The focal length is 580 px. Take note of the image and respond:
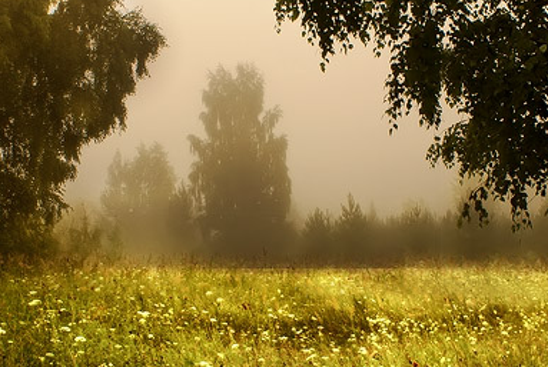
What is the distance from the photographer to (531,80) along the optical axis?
5189 millimetres

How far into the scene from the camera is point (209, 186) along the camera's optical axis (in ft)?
137

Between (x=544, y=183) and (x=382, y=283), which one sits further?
(x=382, y=283)

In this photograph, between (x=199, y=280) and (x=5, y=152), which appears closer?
(x=199, y=280)

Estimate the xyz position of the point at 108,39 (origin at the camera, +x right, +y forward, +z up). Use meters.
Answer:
(-4.99, 17.40, 4.35)

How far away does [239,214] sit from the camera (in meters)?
41.4

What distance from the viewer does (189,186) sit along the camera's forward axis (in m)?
41.3

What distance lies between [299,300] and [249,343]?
3.03 metres

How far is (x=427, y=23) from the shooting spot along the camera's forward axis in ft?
19.2

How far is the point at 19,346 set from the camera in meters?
7.17

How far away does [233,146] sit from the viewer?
43693mm

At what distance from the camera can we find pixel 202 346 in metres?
7.98

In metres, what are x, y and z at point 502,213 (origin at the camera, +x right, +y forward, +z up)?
(13.18, 33.13, -1.72)

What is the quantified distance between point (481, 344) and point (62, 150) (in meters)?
13.4

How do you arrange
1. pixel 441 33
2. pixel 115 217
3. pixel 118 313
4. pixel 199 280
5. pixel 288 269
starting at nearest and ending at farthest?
pixel 441 33, pixel 118 313, pixel 199 280, pixel 288 269, pixel 115 217

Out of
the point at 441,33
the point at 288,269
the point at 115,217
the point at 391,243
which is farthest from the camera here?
the point at 115,217

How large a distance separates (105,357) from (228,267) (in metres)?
7.82

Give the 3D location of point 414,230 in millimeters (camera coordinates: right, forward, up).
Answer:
(8180, 33634, -2748)

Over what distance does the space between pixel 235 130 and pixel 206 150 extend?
9.04 ft

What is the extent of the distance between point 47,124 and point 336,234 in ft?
69.7

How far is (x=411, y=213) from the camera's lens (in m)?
34.1

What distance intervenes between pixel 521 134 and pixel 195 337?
5113 mm

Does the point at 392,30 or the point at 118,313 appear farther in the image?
the point at 118,313
